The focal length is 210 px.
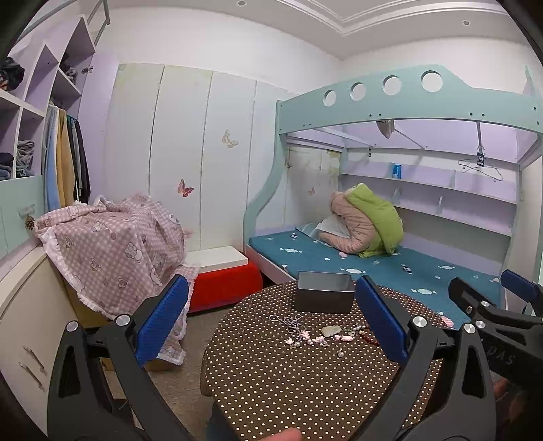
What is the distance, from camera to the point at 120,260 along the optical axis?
2.081ft

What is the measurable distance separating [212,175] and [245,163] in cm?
29.1

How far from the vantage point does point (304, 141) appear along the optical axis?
1.871 meters

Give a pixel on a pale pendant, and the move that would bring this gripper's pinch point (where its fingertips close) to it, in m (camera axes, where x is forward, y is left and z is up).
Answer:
[329, 330], offset (0.260, -0.124, -0.208)

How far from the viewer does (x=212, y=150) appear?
149.1cm

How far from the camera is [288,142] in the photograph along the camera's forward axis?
1.791 m

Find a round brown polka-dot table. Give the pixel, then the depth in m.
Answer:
(278, 376), 0.279 m

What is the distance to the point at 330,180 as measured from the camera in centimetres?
220.1

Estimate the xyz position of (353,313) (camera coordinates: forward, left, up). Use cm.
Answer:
(45.6, -20.6, -23.9)

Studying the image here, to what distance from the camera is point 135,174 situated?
1215mm

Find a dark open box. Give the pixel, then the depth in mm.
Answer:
(323, 296), 453 mm

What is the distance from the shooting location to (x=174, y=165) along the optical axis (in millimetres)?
1365

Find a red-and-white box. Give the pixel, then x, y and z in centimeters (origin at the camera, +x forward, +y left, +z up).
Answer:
(224,278), at (137.1, 32.8, -41.5)

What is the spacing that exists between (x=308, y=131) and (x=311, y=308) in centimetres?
176.0

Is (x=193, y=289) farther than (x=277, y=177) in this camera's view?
No

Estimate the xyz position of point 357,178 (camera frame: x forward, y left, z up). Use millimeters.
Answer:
(2089, -921, 427)

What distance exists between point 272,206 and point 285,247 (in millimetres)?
417

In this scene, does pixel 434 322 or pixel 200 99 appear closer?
pixel 434 322

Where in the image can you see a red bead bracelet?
(367, 338)

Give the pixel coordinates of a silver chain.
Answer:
(291, 323)

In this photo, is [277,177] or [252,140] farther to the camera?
[277,177]

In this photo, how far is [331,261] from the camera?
1.426 m

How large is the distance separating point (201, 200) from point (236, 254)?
1.616ft
